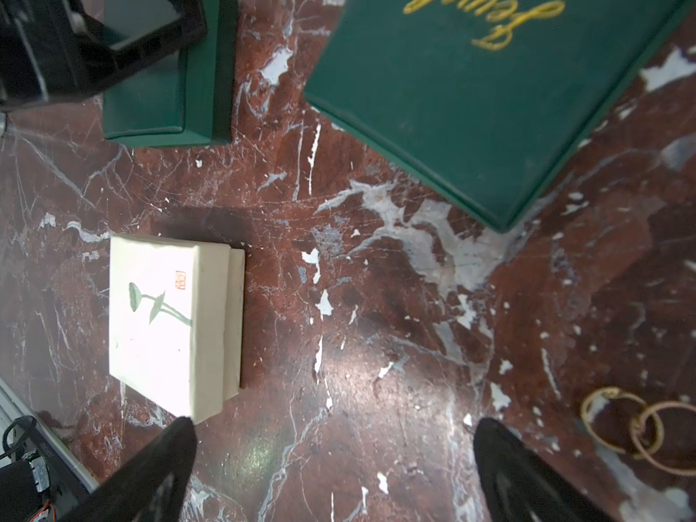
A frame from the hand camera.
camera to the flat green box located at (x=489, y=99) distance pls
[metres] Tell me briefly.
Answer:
The depth is 0.082 m.
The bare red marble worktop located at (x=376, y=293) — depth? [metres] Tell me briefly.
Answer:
It's 0.138 m away.
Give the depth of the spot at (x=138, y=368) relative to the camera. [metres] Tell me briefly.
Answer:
Depth: 0.170 m.
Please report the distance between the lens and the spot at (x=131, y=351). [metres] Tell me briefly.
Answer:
Roughly 0.172 m from the viewpoint.
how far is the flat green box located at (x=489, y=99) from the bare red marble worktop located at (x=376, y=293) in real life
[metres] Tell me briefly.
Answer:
It's about 0.083 m.
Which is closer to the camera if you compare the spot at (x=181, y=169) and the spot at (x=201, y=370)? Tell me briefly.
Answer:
It's the spot at (x=201, y=370).
